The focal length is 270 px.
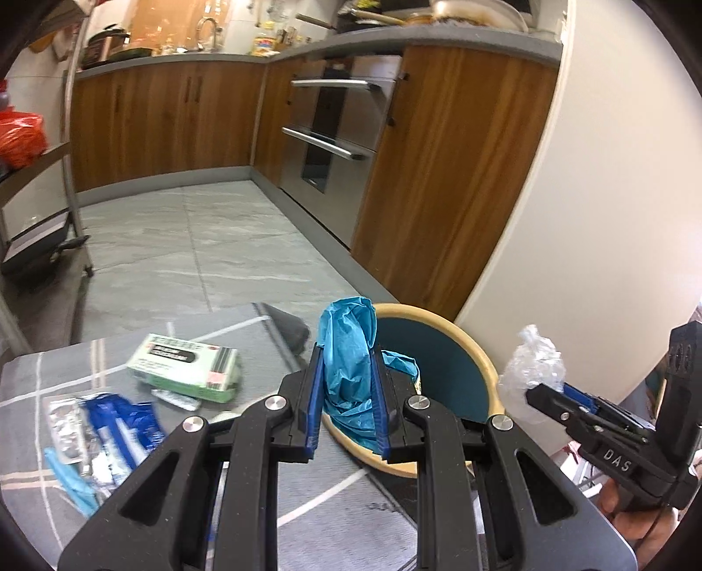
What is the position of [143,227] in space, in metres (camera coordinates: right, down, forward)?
(-0.868, -0.259, 0.885)

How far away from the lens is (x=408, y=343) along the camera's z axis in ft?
1.412

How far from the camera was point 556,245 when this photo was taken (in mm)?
274

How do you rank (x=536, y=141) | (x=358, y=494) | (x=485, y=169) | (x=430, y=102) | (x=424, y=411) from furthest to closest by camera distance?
(x=430, y=102) → (x=485, y=169) → (x=536, y=141) → (x=358, y=494) → (x=424, y=411)

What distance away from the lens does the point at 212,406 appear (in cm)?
25.3

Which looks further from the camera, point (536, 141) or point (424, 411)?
point (536, 141)

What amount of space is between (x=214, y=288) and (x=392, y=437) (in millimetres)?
774

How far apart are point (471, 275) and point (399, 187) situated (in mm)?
269

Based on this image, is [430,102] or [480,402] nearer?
[480,402]

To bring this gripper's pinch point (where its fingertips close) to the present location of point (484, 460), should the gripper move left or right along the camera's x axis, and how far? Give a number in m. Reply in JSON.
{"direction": "right", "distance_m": 0.040}

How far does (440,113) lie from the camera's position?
1.523ft

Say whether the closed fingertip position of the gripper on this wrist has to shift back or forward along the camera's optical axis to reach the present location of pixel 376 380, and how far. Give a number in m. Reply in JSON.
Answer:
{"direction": "back", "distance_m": 0.039}

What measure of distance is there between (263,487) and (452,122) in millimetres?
604

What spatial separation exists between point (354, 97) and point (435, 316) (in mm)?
664

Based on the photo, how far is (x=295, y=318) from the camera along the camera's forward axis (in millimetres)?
483

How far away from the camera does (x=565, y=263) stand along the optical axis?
26.9 centimetres

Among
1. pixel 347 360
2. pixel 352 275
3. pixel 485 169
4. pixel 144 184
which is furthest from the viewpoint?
pixel 144 184

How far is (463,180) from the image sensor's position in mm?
474

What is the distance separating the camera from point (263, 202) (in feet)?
4.212

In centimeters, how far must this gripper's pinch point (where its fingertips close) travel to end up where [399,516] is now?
20.9

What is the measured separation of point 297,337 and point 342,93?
0.733m

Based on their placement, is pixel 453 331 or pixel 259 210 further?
pixel 259 210

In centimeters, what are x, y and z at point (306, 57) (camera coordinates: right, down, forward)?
(-16.7, -93.7, 79.2)

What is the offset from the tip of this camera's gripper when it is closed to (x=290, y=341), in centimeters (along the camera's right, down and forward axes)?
(-9.8, 5.6, 32.0)

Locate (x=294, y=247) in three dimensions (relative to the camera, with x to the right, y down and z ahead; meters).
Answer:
(-0.202, -0.156, 0.997)

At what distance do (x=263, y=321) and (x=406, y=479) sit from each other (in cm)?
27.7

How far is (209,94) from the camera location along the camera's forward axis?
3.357 ft
